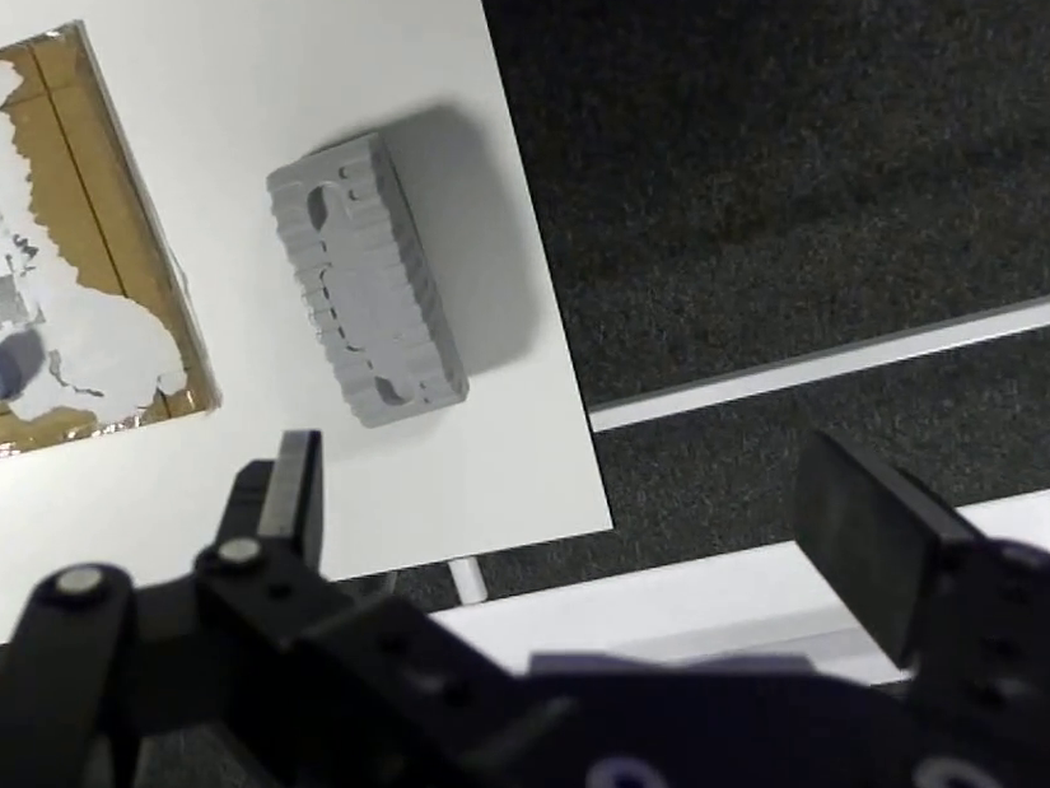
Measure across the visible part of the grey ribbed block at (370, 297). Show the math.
Real span ≈ 12.8 cm
Endpoints: (319, 152), (413, 416)
Apparent span = √((413 - 319)² + (416 - 152)²) = 280 px
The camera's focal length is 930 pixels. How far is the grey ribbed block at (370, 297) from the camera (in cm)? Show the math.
Distance = focal length × real span / apparent span = 930 × 12.8 / 280 = 42.5 cm
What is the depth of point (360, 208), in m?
0.40
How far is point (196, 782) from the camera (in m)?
1.56
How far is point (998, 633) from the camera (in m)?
0.10
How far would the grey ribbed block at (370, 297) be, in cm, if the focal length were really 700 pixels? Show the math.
Distance = focal length × real span / apparent span = 700 × 12.8 / 280 = 32.0 cm
